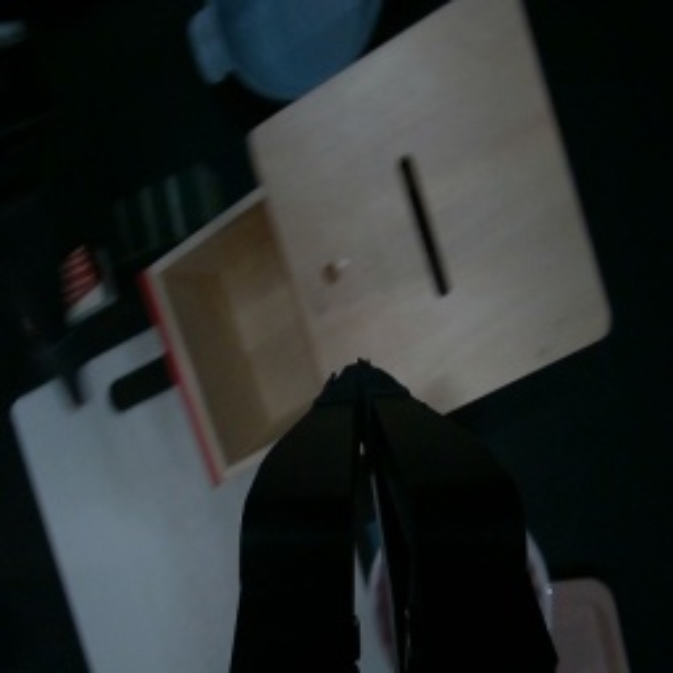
Query: From where this photo was taken, how far away is the wooden drawer box at (398, 251)?
Result: 21.6cm.
Query: Need depth of the spot at pixel (411, 187) from the camera.
Result: 21.3cm.
Query: The spot at pixel (645, 327) or the spot at pixel (542, 222), farther from camera?
Result: The spot at pixel (645, 327).
Query: please estimate depth for the spot at pixel (540, 490)
Result: 31.6cm.
Query: Work out how much farther the spot at pixel (582, 416) lies from the camera than the spot at pixel (382, 64) does.
Result: 9.8cm.
Query: What's the camera's distance to the spot at pixel (584, 650)?
Result: 31.8cm.
